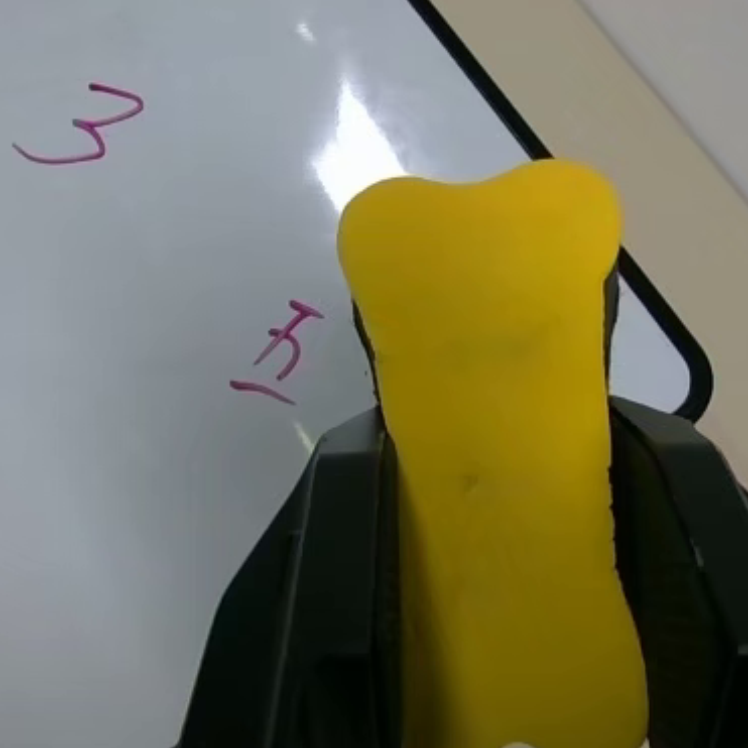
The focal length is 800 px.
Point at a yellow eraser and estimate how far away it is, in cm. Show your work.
Pixel: (478, 281)
Edges: (476, 184), (507, 742)
Size in pixels = sqrt((507 - 476)^2 + (742 - 184)^2) = 559 px
True size ≈ 6.0 cm
Distance from the camera = focal length * true size / size in pixels = 800 * 6.0 / 559 = 8.6 cm
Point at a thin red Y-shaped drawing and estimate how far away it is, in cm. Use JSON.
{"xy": [101, 89], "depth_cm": 21.7}
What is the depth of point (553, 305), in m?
0.086
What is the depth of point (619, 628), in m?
0.079
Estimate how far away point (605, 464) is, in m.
0.083
